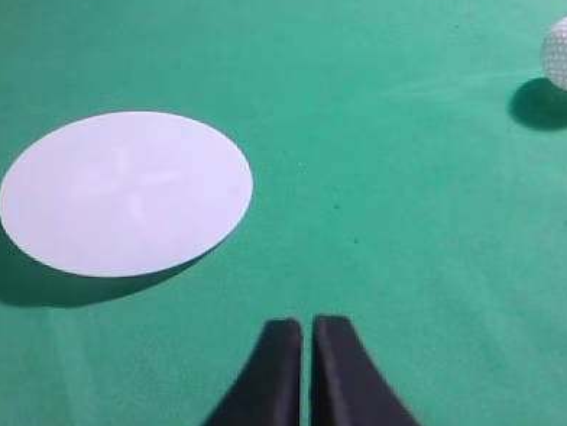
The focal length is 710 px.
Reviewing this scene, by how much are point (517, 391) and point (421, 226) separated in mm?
89

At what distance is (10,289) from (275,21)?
0.257m

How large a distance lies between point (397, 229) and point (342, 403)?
0.766 feet

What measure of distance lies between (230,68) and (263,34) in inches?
1.84

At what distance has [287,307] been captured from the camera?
292 mm

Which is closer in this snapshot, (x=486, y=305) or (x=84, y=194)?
(x=486, y=305)

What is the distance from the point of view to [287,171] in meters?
0.357

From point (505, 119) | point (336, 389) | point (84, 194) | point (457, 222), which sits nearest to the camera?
point (336, 389)

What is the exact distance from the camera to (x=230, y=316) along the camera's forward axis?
0.292 m

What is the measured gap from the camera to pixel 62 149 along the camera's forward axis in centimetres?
36.7

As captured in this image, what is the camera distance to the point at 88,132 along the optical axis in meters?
0.377

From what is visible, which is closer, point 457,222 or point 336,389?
point 336,389

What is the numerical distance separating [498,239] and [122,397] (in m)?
0.167

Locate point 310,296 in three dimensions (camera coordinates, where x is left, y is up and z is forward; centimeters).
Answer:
(-1.1, -3.4, 29.5)

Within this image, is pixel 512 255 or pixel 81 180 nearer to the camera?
pixel 512 255

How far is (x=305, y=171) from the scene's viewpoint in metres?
0.356

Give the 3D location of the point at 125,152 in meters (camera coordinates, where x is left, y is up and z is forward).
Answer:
(0.082, 0.031, 0.368)

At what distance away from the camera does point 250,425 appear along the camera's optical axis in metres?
0.084

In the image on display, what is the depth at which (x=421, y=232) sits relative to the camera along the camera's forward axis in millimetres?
315

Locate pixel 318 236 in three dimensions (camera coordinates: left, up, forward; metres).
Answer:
(-0.016, -0.011, 0.321)

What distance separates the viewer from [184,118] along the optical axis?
38.8 centimetres

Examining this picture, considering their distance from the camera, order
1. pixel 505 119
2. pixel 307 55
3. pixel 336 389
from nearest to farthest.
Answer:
pixel 336 389, pixel 505 119, pixel 307 55

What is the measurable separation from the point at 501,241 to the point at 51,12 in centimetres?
37.9
